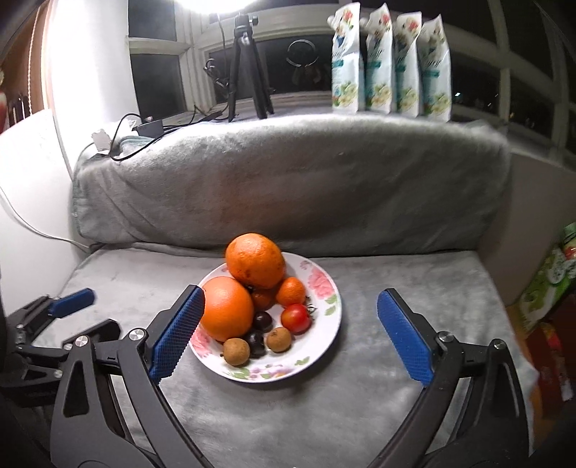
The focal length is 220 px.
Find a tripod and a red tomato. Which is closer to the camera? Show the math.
Tripod: pixel (259, 85), depth ≈ 29.9 cm
Red tomato: pixel (296, 318), depth ≈ 21.7 cm
Depths: 21.7 < 29.9
Answer: red tomato
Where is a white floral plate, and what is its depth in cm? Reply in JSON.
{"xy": [326, 288], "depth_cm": 24.8}
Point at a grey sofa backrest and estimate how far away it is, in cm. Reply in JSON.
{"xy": [288, 180], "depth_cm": 26.0}
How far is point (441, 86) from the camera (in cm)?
28.3
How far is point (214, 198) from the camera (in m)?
0.278
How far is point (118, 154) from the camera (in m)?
0.291
